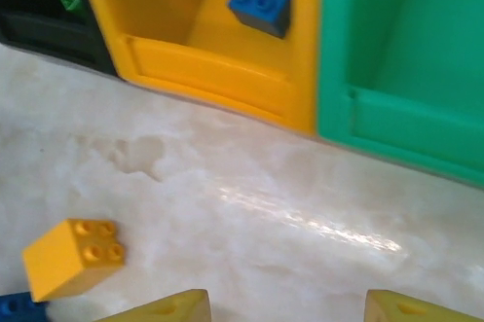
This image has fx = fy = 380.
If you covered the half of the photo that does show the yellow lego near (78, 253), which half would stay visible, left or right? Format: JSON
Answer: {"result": "right"}
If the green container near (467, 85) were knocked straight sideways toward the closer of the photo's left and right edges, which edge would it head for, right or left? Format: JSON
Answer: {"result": "right"}
